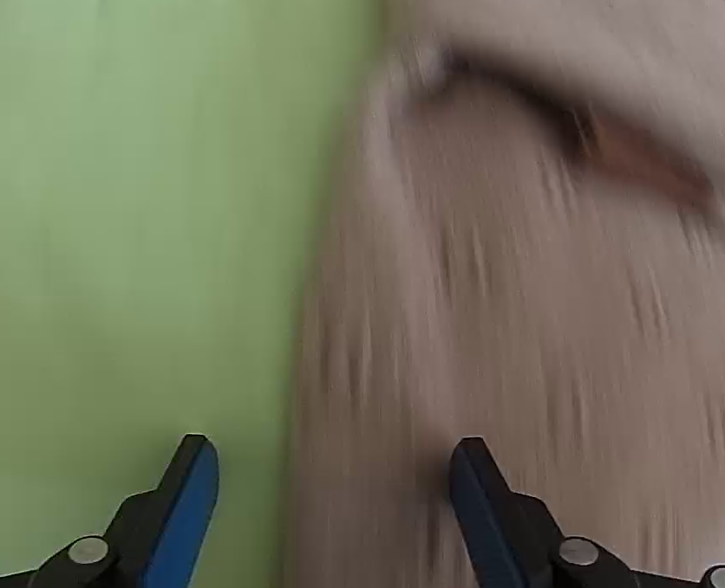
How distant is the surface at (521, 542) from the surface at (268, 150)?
4.6 in.
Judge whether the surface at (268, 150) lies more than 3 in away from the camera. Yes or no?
Yes.
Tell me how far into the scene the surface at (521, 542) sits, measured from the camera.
3.1 in.
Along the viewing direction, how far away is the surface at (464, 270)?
5.6 in.
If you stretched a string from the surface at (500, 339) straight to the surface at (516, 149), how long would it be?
2.5 in.
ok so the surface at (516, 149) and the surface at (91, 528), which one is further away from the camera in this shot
The surface at (516, 149).
